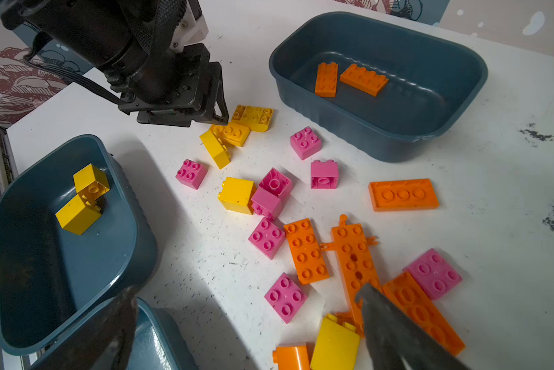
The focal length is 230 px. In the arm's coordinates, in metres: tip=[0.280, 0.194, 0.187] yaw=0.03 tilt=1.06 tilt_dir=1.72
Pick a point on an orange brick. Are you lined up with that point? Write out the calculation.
Orange brick: at (404, 292)
Going straight down, the gripper lands at: (280, 314)
Error right in the image ≈ 0.117 m
Error up in the image ≈ 0.014 m
Image right, in the arm's axes = (cos(yaw), sin(yaw)) = (cos(0.03), sin(0.03)) = (1.000, 0.030)
Image up, in the arm's axes = (-sin(yaw), cos(yaw)) = (-0.030, 1.000)
Move = error right * image right + error up * image up = 0.117 * (1.000, 0.030) + 0.014 * (-0.030, 1.000) = (0.117, 0.018) m
Target = tip + move = (0.280, 0.194) + (0.117, 0.018) = (0.397, 0.212) m
Distance to move = sqrt(0.117^2 + 0.018^2) = 0.118 m
Lined up (within 0.02 m)? 0.118 >= 0.02, so no
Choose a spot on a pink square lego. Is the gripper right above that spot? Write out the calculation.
Pink square lego: at (285, 296)
Going straight down, the gripper lands at: (280, 314)
Error right in the image ≈ 0.005 m
Error up in the image ≈ 0.014 m
Image right, in the arm's axes = (cos(yaw), sin(yaw)) = (cos(0.03), sin(0.03)) = (1.000, 0.030)
Image up, in the arm's axes = (-sin(yaw), cos(yaw)) = (-0.030, 1.000)
Move = error right * image right + error up * image up = 0.005 * (1.000, 0.030) + 0.014 * (-0.030, 1.000) = (0.005, 0.014) m
Target = tip + move = (0.280, 0.194) + (0.005, 0.014) = (0.285, 0.208) m
Distance to move = sqrt(0.005^2 + 0.014^2) = 0.015 m
Lined up (within 0.02 m)? 0.015 < 0.02, so yes
